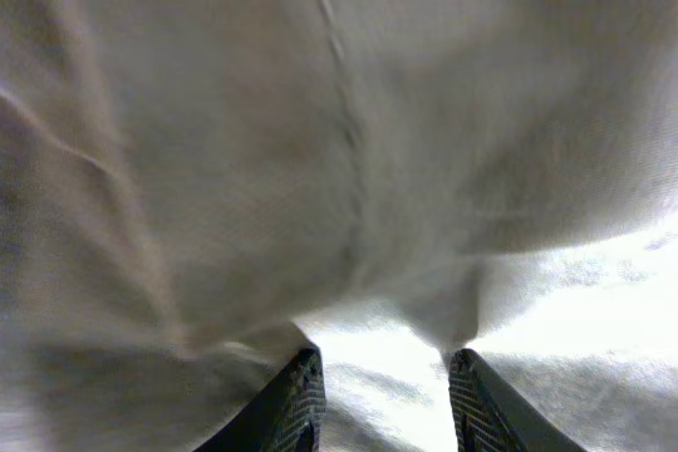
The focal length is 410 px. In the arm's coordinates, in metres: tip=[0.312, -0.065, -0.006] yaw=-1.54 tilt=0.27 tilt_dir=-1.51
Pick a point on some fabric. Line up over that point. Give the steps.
Fabric: pixel (343, 175)
Where the gripper would land: (377, 352)
Error right in the picture ≈ -0.007 m
Error up in the picture ≈ 0.047 m
Picture right, in the arm's axes = (cos(yaw), sin(yaw)) = (cos(-1.54), sin(-1.54)) = (0.031, -1.000)
Picture up, in the arm's axes = (-sin(yaw), cos(yaw)) = (1.000, 0.031)
Move = error right × picture right + error up × picture up = -0.007 × (0.031, -1.000) + 0.047 × (1.000, 0.031) = (0.047, 0.008) m
Target = tip + move = (0.312, -0.065) + (0.047, 0.008) = (0.359, -0.057) m
Length of the move = √(0.047² + 0.008²) = 0.048 m
Lined up already (within 0.02 m)? 0.048 ≥ 0.02, so no
